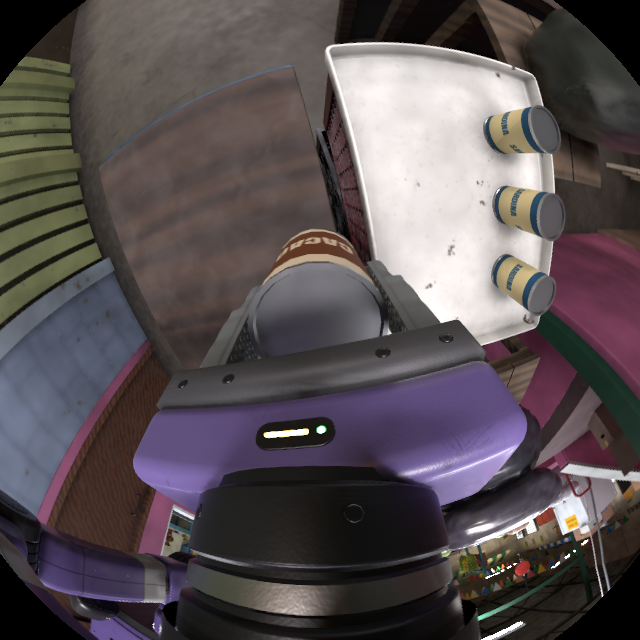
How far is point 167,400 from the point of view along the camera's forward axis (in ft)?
0.23

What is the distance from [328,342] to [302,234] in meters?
0.10

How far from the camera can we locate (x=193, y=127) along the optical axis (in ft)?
0.59

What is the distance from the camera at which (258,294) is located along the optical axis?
4.73 inches

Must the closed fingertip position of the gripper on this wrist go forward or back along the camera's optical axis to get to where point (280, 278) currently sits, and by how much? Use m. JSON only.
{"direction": "back", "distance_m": 0.068}

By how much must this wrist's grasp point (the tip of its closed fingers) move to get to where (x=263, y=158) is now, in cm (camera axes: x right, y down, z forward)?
(-5.8, -14.5, 2.4)

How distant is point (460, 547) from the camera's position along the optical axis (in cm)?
34.5

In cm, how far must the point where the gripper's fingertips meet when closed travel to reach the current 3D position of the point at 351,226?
36.3

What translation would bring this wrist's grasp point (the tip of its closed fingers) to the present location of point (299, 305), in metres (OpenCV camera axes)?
(-0.009, 0.018, -0.057)

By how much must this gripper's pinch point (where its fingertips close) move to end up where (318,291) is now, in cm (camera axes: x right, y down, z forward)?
(0.1, 1.1, -6.1)

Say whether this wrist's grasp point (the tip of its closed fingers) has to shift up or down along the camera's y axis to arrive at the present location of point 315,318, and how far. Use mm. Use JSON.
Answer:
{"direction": "down", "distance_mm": 25}

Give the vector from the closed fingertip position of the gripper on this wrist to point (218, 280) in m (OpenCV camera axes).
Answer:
(-0.126, -0.024, 0.095)

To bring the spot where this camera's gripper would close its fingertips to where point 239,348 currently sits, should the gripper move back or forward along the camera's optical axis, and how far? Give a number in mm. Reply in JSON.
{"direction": "back", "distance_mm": 64}

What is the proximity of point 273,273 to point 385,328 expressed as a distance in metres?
0.07

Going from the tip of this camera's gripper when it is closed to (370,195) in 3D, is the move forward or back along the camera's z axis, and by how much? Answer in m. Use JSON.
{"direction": "forward", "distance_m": 0.054}

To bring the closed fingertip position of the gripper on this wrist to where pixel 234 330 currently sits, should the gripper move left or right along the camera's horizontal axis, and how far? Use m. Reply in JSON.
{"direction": "left", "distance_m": 0.045}

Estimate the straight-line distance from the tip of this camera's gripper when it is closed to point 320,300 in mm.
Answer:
60

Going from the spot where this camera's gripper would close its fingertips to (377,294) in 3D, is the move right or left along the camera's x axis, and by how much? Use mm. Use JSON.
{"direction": "right", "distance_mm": 32}

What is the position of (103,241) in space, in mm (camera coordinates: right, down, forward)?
(-1417, -514, 1045)

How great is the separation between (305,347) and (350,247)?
0.09 metres
